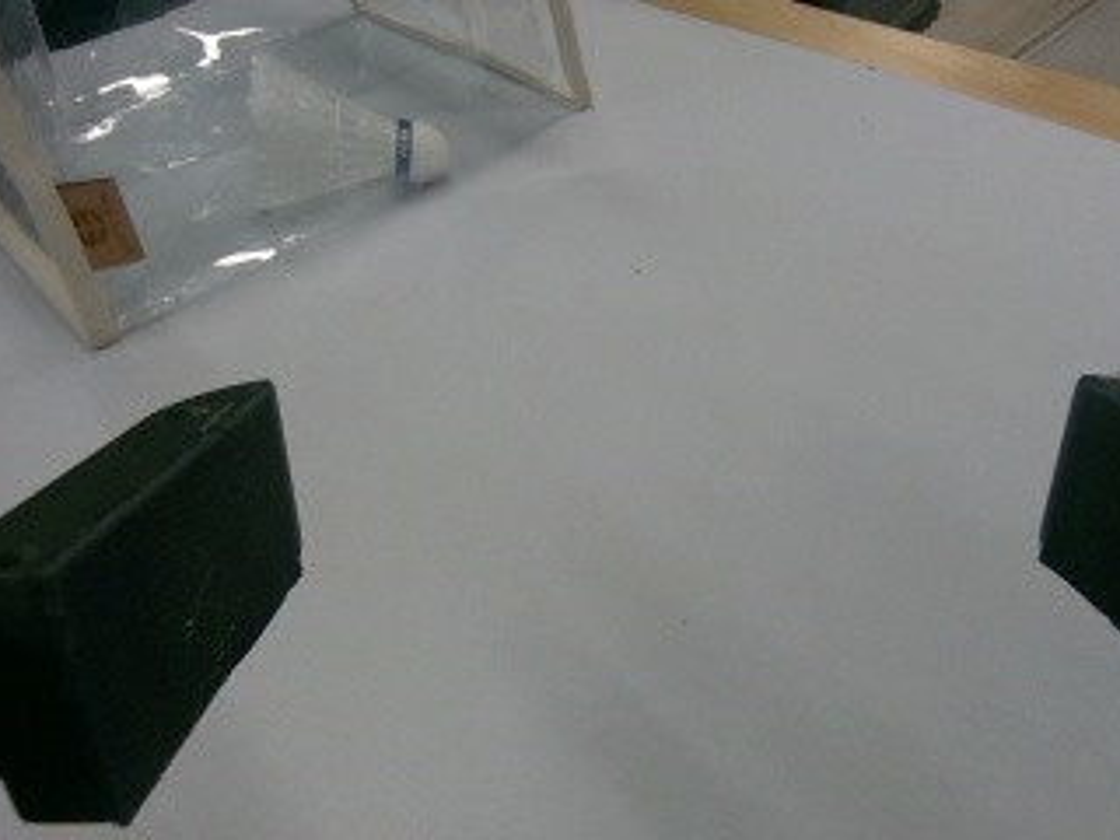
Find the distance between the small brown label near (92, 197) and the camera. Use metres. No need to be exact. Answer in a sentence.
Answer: From the lens, the small brown label near (92, 197) is about 0.26 metres away.
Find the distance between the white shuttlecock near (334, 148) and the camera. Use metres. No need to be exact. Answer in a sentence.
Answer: From the lens, the white shuttlecock near (334, 148) is about 0.32 metres away.
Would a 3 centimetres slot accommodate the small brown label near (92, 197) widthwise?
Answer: yep
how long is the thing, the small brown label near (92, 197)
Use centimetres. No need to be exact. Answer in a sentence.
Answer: The estimate for the length of the small brown label near (92, 197) is 3 centimetres.
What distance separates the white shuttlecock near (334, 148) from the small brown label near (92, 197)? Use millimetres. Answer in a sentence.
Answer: Measured in 3D, the distance from the white shuttlecock near (334, 148) to the small brown label near (92, 197) is 96 millimetres.
